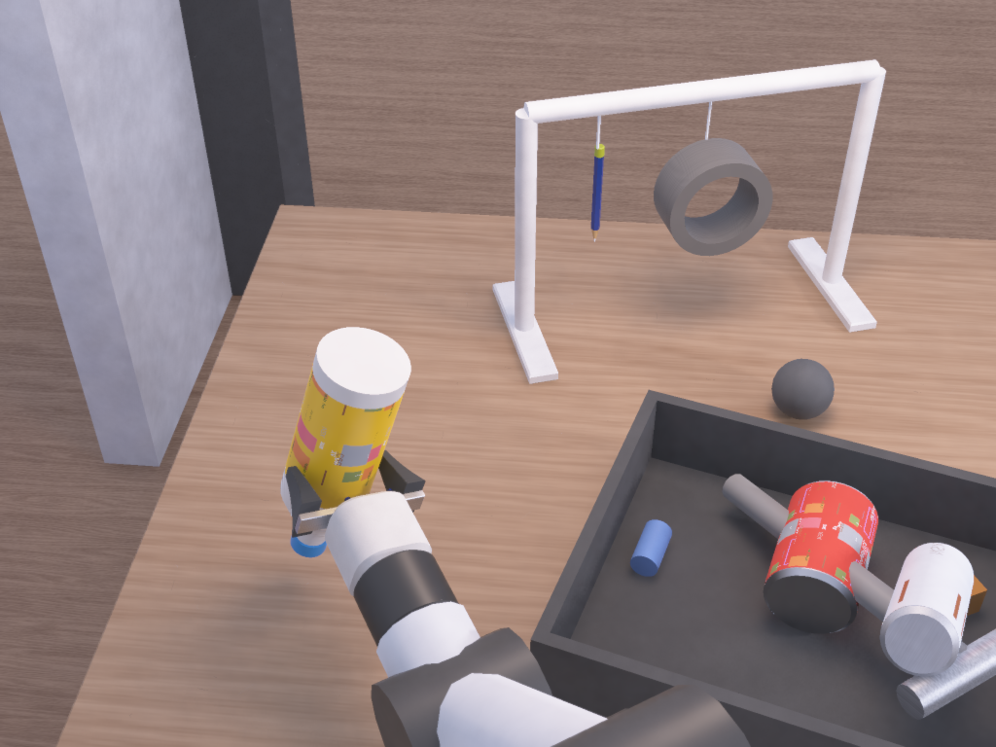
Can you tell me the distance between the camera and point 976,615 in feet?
3.37

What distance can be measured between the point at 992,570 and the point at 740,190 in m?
0.43

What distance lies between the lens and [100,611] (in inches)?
73.19

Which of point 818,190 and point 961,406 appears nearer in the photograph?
point 961,406

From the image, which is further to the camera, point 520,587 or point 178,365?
point 178,365

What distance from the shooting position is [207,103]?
216.7 cm

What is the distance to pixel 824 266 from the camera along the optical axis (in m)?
1.36

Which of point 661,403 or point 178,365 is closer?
point 661,403

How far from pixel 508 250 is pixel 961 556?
644mm

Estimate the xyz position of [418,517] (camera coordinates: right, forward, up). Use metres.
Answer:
(-0.071, 1.117, -0.129)

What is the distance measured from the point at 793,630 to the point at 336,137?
2.12 meters

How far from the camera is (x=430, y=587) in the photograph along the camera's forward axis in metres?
0.86

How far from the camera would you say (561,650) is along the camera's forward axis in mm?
917

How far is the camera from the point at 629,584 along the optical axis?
105.5cm

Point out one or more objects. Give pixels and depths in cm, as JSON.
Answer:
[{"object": "bottle", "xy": [345, 419], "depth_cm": 89.1}]

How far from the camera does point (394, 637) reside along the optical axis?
33.18 inches

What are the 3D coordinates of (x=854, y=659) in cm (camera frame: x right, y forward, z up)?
(28.4, 99.5, -22.8)

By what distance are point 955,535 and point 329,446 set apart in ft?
1.83
